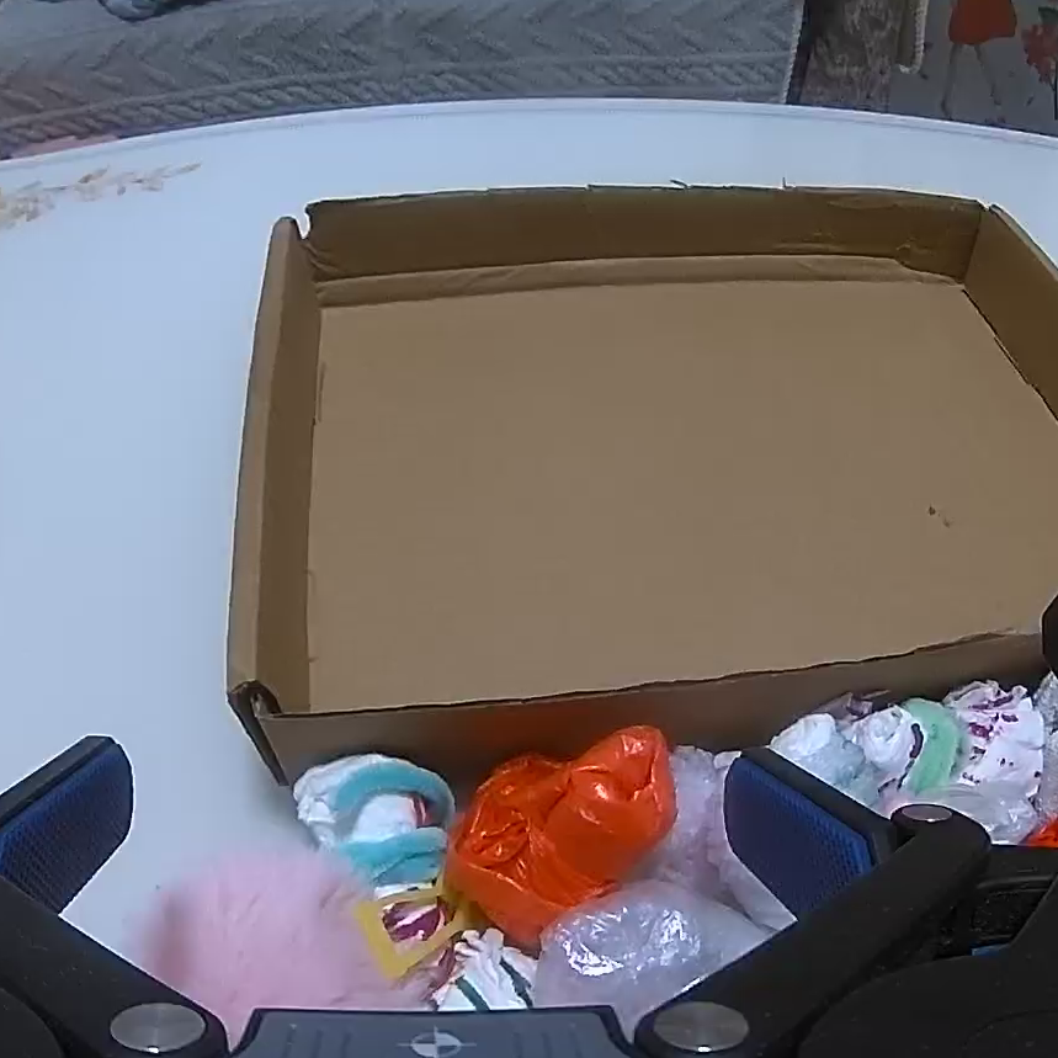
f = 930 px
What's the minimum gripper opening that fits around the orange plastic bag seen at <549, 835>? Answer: Somewhere near 2.2 inches.
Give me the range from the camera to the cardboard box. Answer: Depth: 12.4 inches.
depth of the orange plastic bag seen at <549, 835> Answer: It's roughly 7.5 inches from the lens.
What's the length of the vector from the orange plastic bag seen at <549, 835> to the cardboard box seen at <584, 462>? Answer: It's about 6.2 inches.
